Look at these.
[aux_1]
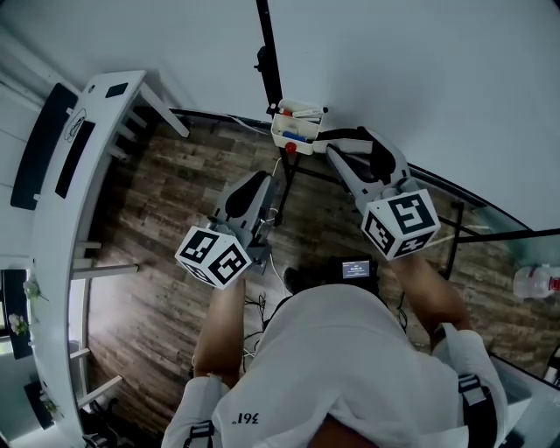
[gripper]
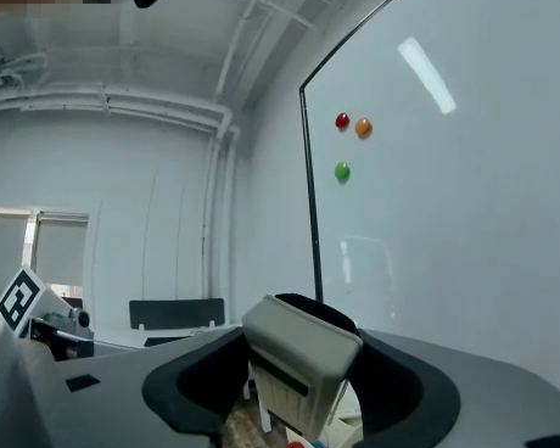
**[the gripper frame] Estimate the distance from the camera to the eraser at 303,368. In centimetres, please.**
5.7

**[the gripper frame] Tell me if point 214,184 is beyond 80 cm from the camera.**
yes

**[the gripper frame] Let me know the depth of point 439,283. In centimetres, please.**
14.6

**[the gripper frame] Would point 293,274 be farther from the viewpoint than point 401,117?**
yes

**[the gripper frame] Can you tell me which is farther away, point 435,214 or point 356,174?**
point 356,174

